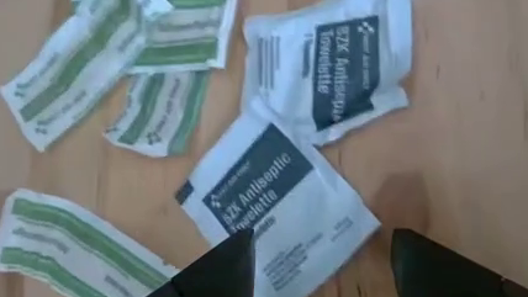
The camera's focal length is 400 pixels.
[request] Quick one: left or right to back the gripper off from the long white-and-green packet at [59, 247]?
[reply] right
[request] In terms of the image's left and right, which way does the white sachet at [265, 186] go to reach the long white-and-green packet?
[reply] left
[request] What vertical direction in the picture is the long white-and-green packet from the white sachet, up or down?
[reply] down
